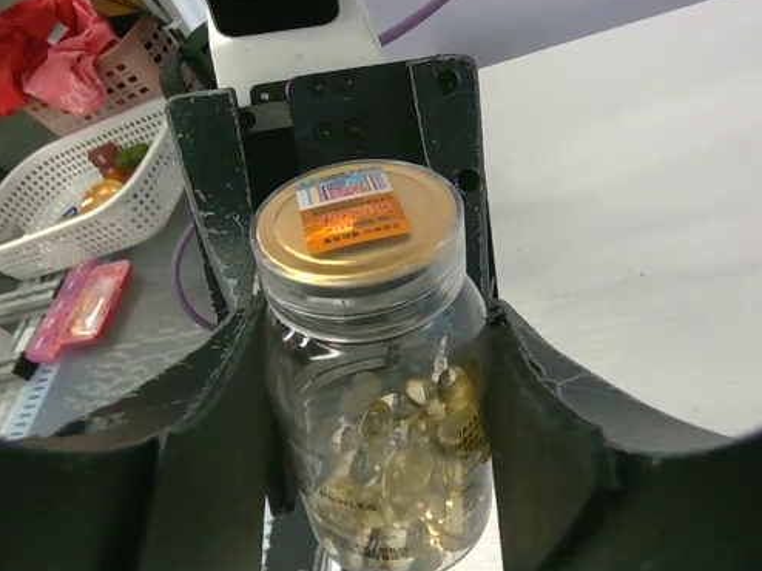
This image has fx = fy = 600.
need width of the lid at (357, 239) 3.7 centimeters
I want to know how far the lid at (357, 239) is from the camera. 10.5 centimeters
